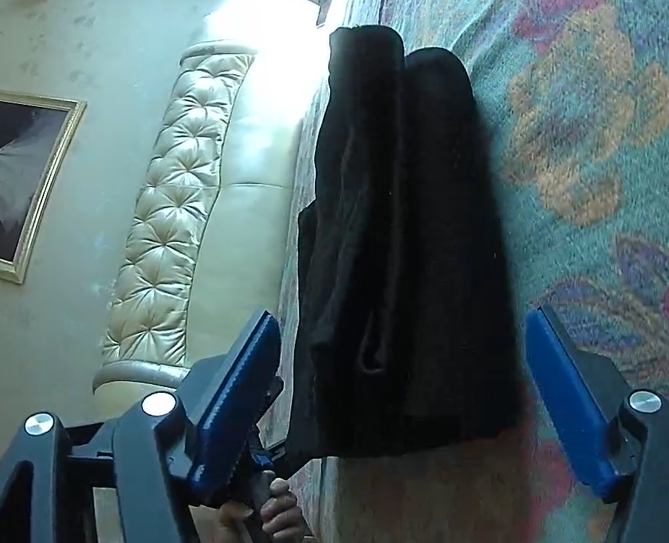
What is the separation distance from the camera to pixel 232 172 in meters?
1.450

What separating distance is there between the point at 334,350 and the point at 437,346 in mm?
38

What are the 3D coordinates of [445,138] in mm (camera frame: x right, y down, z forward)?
(44, -53, 168)

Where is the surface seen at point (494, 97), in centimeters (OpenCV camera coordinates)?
(7.1, -7.8, 18.1)

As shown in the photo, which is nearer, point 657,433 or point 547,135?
point 657,433

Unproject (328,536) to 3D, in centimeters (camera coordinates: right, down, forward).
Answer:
(-1.8, 28.9, 42.4)

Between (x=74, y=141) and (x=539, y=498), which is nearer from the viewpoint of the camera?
(x=539, y=498)

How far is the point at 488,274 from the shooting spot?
152 millimetres

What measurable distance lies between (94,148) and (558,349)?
2022mm

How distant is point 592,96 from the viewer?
0.377ft

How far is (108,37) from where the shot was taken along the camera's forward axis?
73.84 inches

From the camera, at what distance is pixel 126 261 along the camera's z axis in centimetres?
140.8

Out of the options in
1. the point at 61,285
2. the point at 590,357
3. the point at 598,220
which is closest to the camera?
the point at 590,357

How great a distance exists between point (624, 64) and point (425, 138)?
3.36 inches

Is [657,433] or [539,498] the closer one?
[657,433]

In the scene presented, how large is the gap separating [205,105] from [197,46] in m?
0.332

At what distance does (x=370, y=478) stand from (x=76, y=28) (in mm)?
2545

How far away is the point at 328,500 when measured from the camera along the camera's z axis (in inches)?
17.24

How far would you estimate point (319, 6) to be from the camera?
1731 millimetres

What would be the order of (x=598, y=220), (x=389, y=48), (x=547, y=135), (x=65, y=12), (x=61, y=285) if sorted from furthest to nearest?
(x=65, y=12) → (x=61, y=285) → (x=389, y=48) → (x=547, y=135) → (x=598, y=220)

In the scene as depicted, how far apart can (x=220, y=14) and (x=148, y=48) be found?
1.481 feet

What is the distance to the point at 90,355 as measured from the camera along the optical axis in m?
1.468

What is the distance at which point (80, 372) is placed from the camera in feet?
4.737
